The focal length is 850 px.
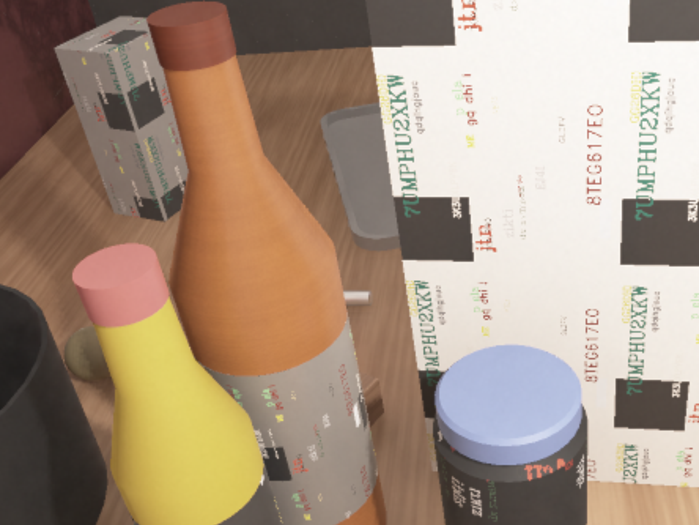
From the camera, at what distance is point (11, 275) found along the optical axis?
0.80m

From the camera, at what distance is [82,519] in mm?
522

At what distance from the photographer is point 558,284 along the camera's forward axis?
1.379 feet

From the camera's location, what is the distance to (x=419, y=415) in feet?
1.86

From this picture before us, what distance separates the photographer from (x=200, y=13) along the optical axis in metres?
0.34

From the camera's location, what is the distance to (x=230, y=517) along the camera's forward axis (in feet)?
1.22

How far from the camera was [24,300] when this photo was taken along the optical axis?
1.784 feet

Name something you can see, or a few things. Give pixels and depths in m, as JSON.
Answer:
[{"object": "box", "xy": [128, 117], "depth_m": 0.786}, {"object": "bottle", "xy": [192, 476], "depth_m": 0.354}]

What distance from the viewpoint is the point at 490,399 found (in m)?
0.35
